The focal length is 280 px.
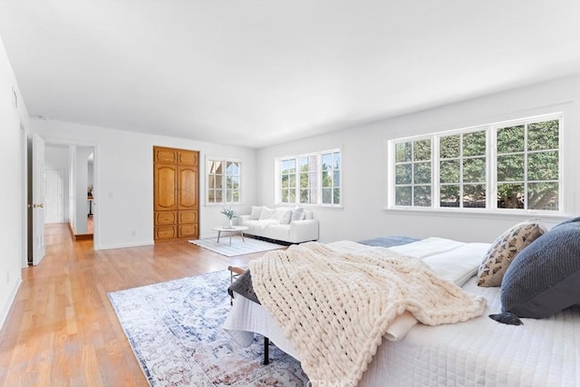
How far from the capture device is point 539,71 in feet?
10.0

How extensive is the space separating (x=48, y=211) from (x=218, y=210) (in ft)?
25.0

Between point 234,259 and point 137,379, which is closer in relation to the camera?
point 137,379

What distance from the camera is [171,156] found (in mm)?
6640

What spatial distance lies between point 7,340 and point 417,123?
537cm

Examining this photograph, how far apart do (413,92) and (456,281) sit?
9.33ft

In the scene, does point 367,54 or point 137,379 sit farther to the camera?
point 367,54

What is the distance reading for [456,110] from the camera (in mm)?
4090

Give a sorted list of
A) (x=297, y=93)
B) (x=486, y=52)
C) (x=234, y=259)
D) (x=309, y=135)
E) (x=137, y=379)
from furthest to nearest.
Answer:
1. (x=309, y=135)
2. (x=234, y=259)
3. (x=297, y=93)
4. (x=486, y=52)
5. (x=137, y=379)

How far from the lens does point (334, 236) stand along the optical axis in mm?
5884

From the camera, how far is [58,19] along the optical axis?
2153 mm

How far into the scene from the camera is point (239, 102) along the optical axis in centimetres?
404

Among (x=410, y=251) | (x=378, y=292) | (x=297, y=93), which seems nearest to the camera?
(x=378, y=292)

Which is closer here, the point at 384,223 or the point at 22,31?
the point at 22,31

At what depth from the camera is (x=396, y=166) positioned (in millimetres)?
4919

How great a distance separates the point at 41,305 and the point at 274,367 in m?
2.55

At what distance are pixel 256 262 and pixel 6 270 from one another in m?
2.66

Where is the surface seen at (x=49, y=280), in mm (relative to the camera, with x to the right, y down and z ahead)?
(-3055, 1109, 3456)

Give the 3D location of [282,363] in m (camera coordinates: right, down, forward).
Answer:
(-0.05, 1.12, 1.81)

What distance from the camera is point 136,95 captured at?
3796mm

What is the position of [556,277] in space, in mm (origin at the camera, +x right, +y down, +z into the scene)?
(981, 309, 1026)

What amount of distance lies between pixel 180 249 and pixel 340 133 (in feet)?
13.4

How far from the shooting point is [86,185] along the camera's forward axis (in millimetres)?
7268
